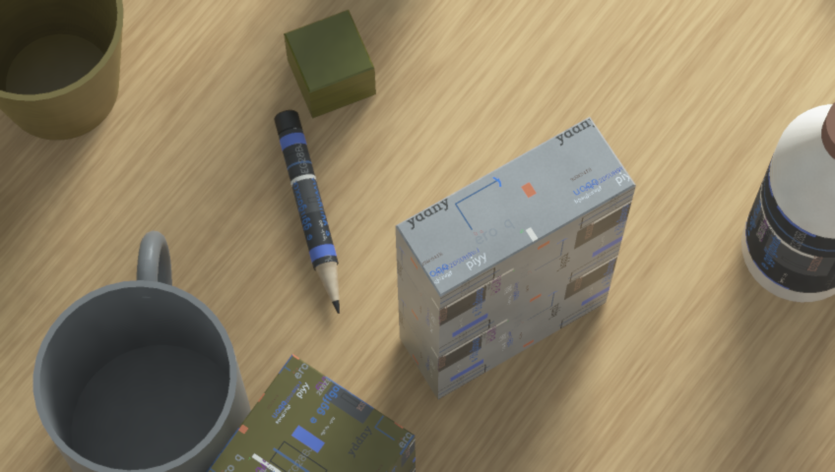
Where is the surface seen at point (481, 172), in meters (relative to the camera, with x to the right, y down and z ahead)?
(0.032, -0.032, 1.121)

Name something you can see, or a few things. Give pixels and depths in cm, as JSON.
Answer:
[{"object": "box", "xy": [511, 257], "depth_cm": 93.1}, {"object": "cube", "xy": [330, 63], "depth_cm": 110.3}]

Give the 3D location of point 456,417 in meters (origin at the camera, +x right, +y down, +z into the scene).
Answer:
(0.019, 0.088, 1.079)

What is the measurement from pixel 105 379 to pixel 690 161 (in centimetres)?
31.2

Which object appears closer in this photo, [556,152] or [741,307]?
[556,152]

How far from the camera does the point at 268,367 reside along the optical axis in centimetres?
108.7

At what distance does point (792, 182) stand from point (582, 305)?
134 mm

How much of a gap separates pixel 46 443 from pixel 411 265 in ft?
0.769

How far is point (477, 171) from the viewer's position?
112.1 centimetres

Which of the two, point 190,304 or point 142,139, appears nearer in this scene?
point 190,304

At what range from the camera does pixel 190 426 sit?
3.522 feet

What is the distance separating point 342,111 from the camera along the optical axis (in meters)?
1.132

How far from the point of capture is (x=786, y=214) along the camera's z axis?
3.314 ft

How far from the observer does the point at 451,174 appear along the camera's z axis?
1120 millimetres

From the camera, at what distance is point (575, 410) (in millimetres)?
1080

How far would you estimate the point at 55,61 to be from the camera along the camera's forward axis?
1137 millimetres

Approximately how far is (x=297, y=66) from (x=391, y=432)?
8.15 inches
